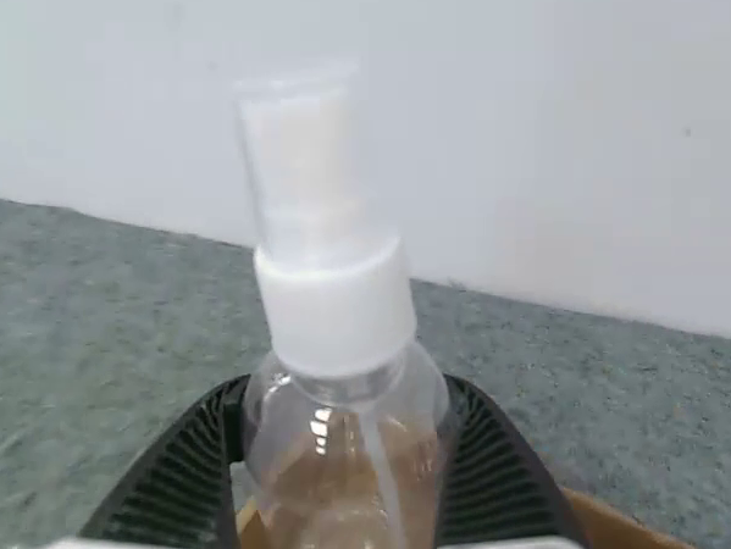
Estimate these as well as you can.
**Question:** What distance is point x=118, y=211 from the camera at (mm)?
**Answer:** Point x=118, y=211 sits about 432 mm away.

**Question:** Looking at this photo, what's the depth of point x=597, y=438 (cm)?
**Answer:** 30.0 cm from the camera.

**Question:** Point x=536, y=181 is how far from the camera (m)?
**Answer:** Around 0.339 m.

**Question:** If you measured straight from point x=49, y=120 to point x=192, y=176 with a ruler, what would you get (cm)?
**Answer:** Somewhere around 10.9 cm.

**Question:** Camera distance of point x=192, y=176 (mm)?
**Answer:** 396 mm from the camera.

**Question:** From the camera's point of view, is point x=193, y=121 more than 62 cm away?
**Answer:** no

